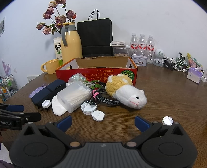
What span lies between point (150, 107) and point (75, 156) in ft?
0.85

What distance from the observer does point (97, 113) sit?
0.23 meters

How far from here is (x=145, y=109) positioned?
0.813 feet

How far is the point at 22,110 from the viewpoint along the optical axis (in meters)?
0.20

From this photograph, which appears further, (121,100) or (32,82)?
(32,82)

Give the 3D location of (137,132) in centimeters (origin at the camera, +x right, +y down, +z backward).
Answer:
(7.5, 8.5, -18.8)

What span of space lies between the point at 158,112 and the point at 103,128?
15.7 cm

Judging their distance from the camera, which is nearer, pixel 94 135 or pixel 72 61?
pixel 94 135

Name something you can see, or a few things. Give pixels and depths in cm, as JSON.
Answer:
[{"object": "red box", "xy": [96, 72], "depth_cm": 34.2}, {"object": "plush sheep", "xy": [126, 93], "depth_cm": 22.7}, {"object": "brown desk", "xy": [168, 90], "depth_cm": 32.4}]

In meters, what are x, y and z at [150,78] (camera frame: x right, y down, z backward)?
(0.220, -0.068, -0.418)

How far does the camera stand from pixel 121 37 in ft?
2.10

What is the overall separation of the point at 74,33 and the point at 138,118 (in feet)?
1.96

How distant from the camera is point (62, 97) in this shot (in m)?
0.23

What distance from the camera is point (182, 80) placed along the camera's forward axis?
400 mm

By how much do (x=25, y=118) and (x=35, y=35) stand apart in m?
1.12

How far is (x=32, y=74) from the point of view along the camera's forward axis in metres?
1.03

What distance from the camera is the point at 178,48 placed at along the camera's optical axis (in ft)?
1.80

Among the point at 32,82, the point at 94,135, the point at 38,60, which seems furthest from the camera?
the point at 38,60
